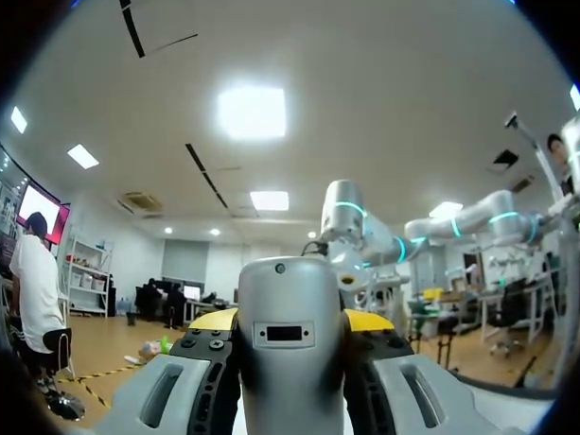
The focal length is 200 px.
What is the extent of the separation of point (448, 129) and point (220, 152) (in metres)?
2.746

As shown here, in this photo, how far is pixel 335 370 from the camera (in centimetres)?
6.8

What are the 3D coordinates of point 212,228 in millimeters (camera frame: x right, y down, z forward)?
(-1799, 241, 4407)

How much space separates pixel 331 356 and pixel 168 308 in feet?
17.269

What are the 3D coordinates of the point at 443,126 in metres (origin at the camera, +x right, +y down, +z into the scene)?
(1.696, -1.049, 1.579)

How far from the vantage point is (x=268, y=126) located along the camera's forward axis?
184.8 centimetres

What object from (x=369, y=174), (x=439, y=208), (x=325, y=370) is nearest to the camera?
(x=325, y=370)

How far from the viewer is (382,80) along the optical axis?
1.311 metres

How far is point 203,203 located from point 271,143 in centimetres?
202.5

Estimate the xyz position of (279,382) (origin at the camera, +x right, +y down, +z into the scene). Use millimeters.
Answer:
(-5, 69, 63)

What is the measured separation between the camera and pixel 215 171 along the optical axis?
263.5 centimetres

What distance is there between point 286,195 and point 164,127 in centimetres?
211.4

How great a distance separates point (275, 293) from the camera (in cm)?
7.8

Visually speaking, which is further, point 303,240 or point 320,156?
point 303,240

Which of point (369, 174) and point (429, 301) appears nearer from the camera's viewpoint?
point (369, 174)

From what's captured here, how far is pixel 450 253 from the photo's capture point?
4.042 meters

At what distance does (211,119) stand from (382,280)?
2381 mm

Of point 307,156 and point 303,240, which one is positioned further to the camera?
point 303,240

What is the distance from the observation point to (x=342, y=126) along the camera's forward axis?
1.888m

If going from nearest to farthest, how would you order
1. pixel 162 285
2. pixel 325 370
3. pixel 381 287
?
pixel 325 370 < pixel 381 287 < pixel 162 285

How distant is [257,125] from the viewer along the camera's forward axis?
6.010 feet

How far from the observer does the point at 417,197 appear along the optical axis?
304.9 cm
